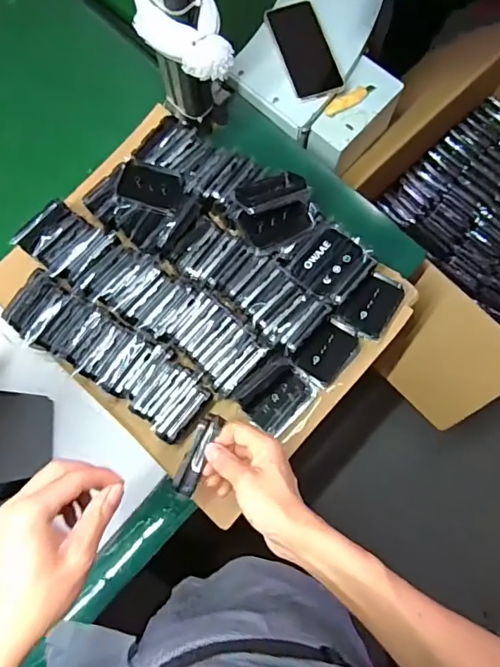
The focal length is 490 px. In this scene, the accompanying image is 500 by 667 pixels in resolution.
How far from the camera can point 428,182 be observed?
1044 millimetres

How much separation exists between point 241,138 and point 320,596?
0.635m

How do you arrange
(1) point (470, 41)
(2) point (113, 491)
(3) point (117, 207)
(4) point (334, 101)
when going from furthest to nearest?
(1) point (470, 41) > (4) point (334, 101) > (3) point (117, 207) > (2) point (113, 491)

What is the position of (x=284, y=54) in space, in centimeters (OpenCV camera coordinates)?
(5.2, -42.5, 72.1)

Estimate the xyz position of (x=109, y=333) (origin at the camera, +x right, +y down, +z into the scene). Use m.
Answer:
(-0.183, -0.001, 0.630)

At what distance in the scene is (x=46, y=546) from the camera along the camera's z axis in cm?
35.7

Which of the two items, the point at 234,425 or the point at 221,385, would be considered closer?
the point at 234,425

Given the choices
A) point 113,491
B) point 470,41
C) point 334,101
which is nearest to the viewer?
point 113,491

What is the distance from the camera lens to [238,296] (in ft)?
2.100

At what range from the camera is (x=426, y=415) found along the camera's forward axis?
33.89 inches

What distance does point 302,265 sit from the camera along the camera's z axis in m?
0.630

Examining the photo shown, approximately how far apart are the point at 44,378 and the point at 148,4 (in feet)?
1.613

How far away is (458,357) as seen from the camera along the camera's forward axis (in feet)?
2.643

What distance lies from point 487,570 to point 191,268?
4.534 ft

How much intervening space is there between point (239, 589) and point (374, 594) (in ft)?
0.606

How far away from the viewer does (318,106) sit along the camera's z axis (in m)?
0.717

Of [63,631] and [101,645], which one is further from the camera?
[63,631]

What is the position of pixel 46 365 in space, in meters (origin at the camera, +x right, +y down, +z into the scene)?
(-0.289, 0.044, 0.687)

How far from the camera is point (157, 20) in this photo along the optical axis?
0.528 m

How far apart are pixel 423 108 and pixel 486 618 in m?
1.354

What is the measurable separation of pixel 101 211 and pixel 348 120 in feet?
1.325

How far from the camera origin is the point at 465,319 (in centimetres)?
77.7

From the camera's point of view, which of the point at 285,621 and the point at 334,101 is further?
the point at 334,101
